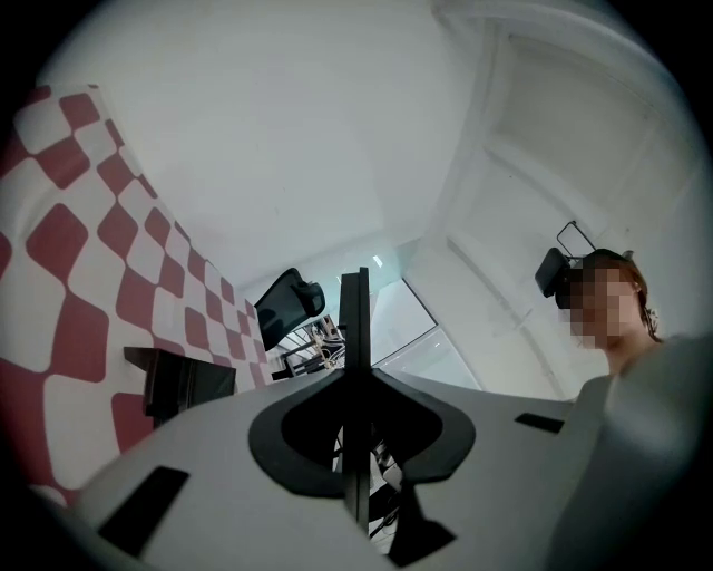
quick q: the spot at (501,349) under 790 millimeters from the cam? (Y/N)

N

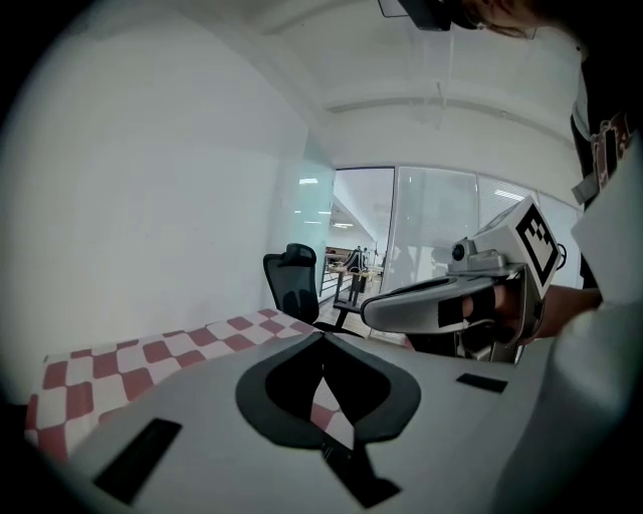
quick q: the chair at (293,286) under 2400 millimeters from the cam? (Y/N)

Y

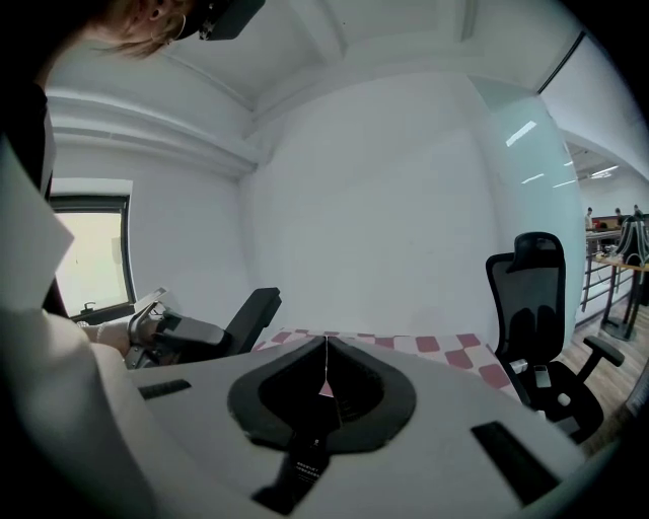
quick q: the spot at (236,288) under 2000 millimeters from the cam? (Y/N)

Y

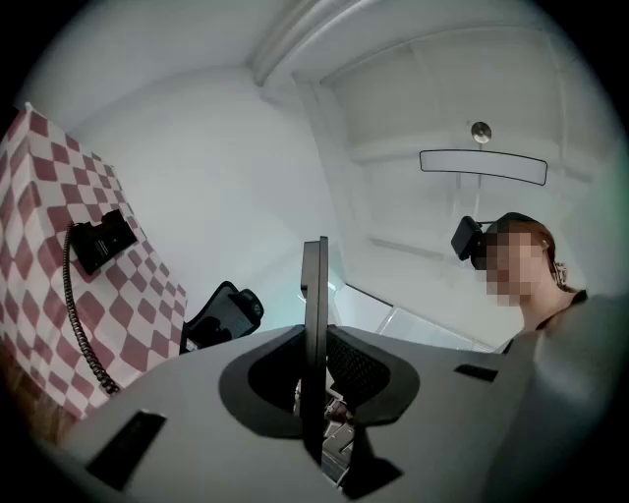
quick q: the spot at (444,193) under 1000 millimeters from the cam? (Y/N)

N

